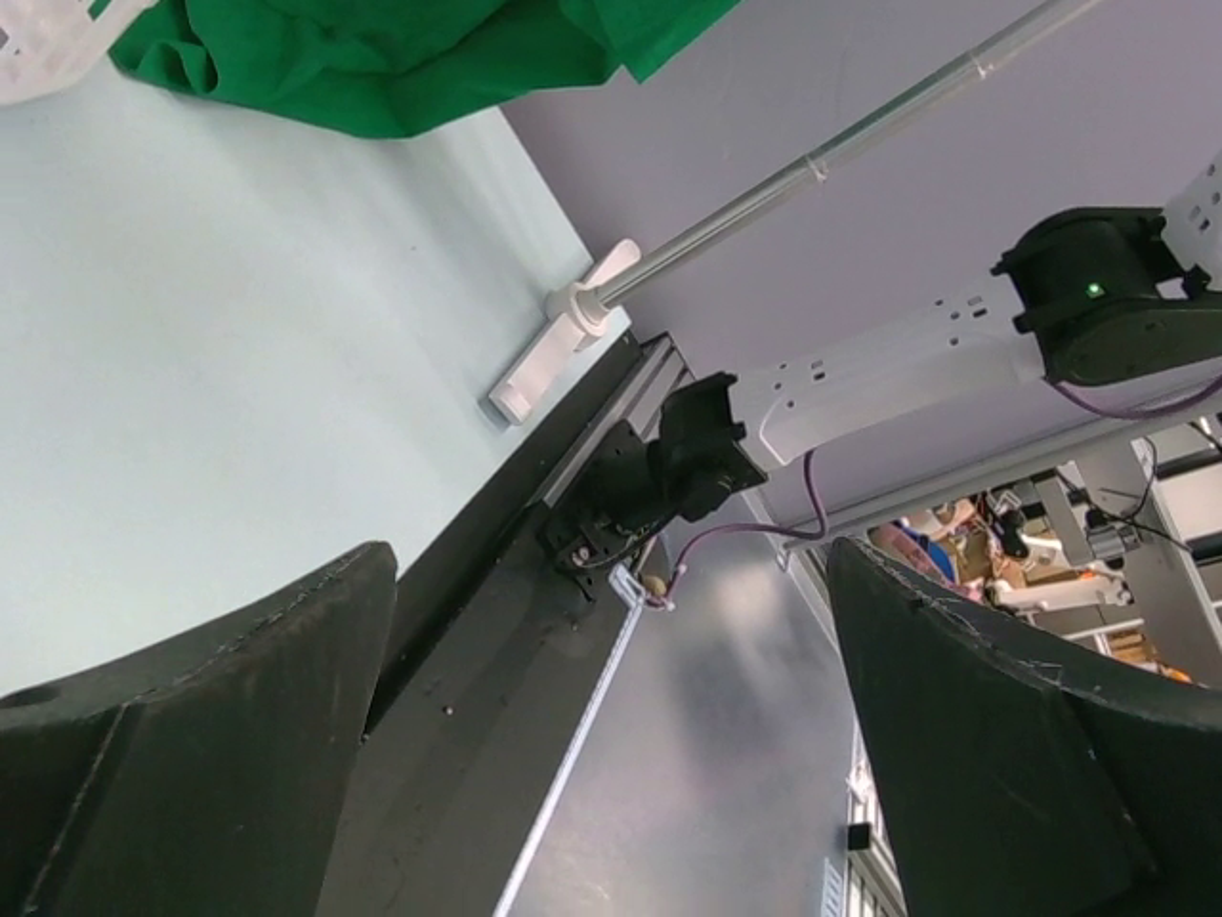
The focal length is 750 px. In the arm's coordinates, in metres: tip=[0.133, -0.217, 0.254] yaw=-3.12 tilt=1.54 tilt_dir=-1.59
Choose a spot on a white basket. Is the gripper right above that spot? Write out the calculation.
White basket: pixel (52, 39)
Spot straight below the gripper: (80, 763)
Offset right in the picture ≈ -0.133 m
Offset up in the picture ≈ 0.245 m
Picture right, in the arm's axes = (cos(yaw), sin(yaw)) = (cos(-3.12), sin(-3.12)) = (-1.000, -0.022)
Picture up, in the arm's axes = (-sin(yaw), cos(yaw)) = (0.022, -1.000)
Move = offset right · picture right + offset up · picture up = -0.133 · (-1.000, -0.022) + 0.245 · (0.022, -1.000) = (0.138, -0.242) m
New position = tip + move = (0.133, -0.217) + (0.138, -0.242) = (0.271, -0.459) m
Length of the move = √(0.138² + (-0.242)²) = 0.279 m
Lined up (within 0.02 m)? 0.279 ≥ 0.02, so no
